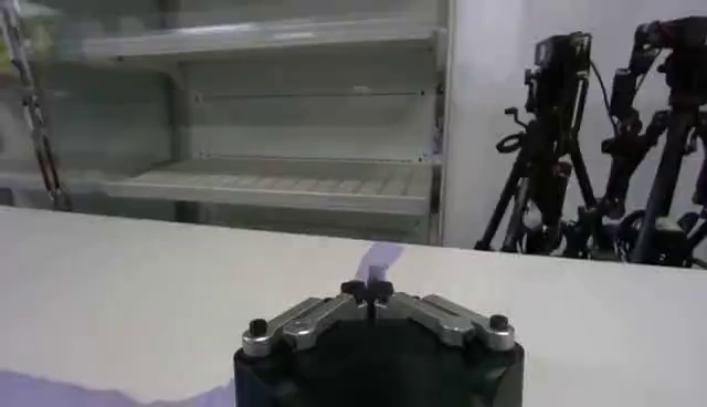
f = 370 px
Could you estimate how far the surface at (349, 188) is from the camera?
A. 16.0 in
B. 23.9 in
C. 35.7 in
C. 35.7 in
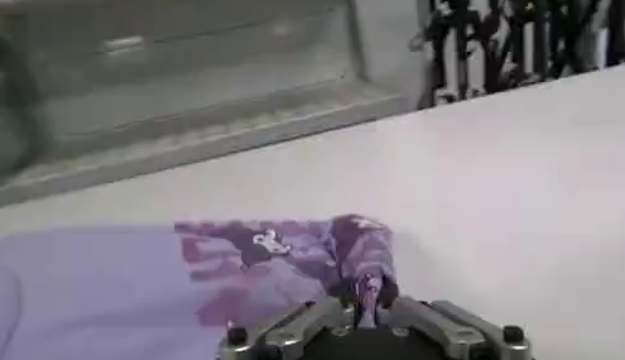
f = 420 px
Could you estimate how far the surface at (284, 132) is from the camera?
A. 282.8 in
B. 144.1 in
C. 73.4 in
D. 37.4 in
D. 37.4 in
